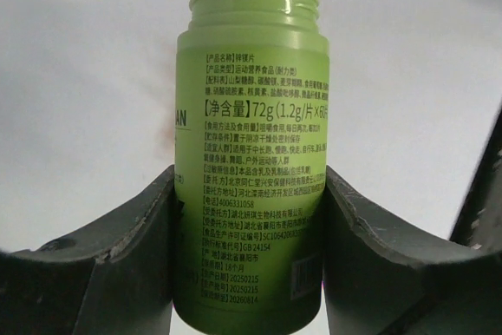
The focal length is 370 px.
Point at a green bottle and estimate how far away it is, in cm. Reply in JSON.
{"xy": [251, 46], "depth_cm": 9.8}
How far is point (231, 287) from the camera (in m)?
0.10
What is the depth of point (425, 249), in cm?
6.8
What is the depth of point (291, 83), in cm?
10.1
